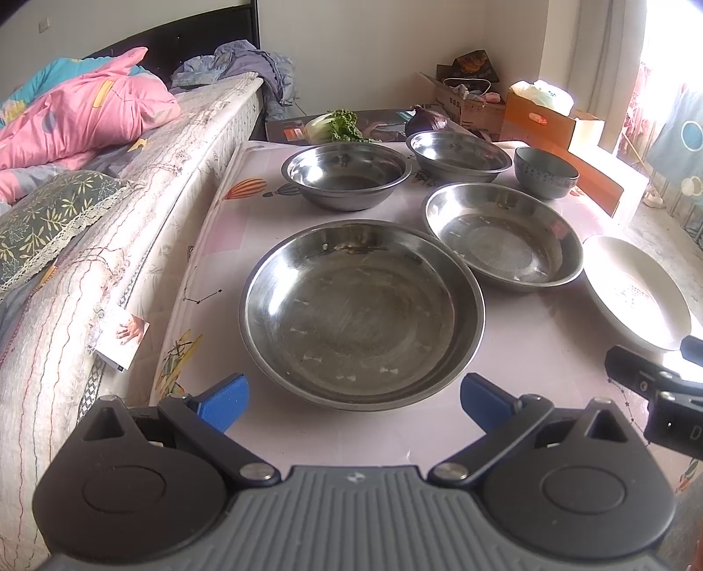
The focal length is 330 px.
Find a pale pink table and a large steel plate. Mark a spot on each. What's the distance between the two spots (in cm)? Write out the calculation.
Pale pink table: pixel (396, 439), depth ~ 21.4 cm
Large steel plate: pixel (363, 313), depth ~ 28.6 cm
Offset across the image ~ 8.9 cm
Depth offset = 28.6 - 21.4 = 7.2 cm
Distance = sqrt(offset across the image**2 + depth offset**2) = sqrt(8.9**2 + 7.2**2) = 11.4 cm
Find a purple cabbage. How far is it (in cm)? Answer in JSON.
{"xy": [426, 120], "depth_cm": 63.6}
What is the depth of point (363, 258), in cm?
31.9
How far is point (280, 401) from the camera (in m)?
0.234
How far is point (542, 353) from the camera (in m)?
0.256
